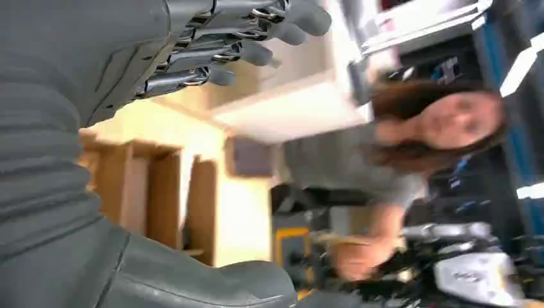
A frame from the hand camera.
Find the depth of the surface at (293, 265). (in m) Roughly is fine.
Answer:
Approx. 2.12 metres.
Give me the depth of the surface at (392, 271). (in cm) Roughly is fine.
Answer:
Approx. 175 centimetres.
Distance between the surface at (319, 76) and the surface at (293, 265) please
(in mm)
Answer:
Approx. 1973 millimetres.
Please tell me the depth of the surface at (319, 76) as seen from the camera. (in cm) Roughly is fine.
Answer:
Approx. 40 centimetres.
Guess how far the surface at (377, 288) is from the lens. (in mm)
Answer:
Approx. 1771 millimetres.
